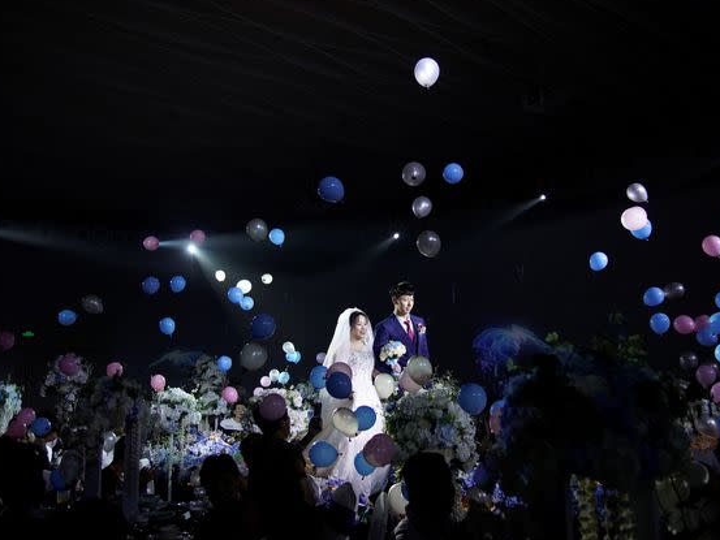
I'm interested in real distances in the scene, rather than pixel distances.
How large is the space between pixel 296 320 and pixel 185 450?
7.35 metres

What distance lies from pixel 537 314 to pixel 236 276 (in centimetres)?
567

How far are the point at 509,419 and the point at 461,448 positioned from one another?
1.86 metres

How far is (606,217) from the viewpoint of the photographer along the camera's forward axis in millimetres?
9064

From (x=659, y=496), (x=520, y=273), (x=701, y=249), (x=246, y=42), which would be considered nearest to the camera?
(x=659, y=496)

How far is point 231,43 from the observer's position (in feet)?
18.4

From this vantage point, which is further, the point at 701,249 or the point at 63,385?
the point at 701,249

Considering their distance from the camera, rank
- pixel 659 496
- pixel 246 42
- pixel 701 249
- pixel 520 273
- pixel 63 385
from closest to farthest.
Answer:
pixel 659 496, pixel 63 385, pixel 246 42, pixel 701 249, pixel 520 273

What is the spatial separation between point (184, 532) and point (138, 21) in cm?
383

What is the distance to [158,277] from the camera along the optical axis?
12122mm

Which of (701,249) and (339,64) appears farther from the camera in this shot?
(701,249)

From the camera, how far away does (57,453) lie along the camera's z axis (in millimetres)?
5705

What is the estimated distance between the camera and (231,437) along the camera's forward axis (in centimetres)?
581

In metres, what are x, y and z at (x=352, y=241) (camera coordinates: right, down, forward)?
(-0.13, -0.50, 11.73)

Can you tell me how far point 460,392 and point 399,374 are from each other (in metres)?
1.77

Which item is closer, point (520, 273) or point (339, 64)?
point (339, 64)

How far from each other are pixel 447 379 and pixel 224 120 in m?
3.84

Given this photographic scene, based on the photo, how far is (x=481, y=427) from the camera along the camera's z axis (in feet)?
20.1

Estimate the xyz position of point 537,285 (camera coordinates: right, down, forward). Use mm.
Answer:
(2479, 219, 9504)

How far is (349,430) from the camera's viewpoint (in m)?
5.06

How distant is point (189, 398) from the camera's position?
5041 mm

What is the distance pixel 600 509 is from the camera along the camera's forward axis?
7.90 feet

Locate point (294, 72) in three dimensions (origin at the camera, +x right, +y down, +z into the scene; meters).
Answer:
(-0.60, -1.82, 6.18)
